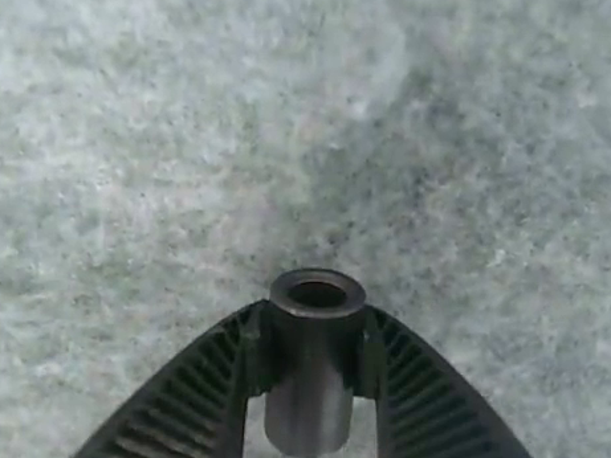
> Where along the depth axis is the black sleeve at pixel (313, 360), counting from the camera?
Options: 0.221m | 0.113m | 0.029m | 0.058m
0.113m
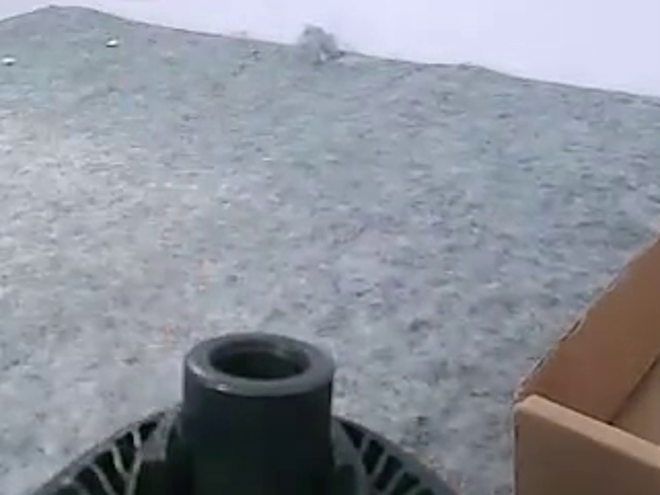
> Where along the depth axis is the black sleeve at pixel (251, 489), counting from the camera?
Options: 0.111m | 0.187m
0.111m
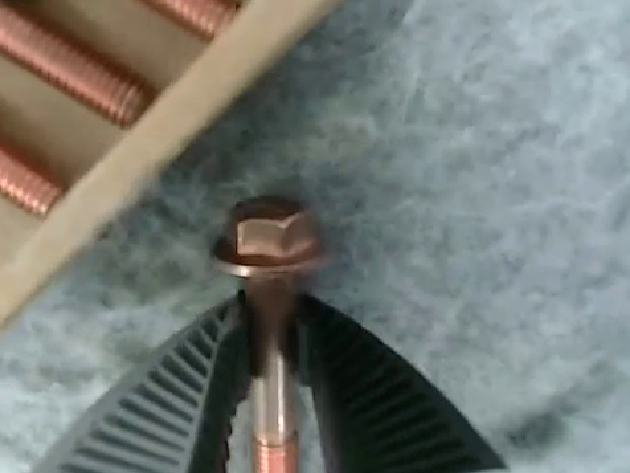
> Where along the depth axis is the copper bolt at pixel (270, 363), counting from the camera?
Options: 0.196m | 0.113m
0.113m
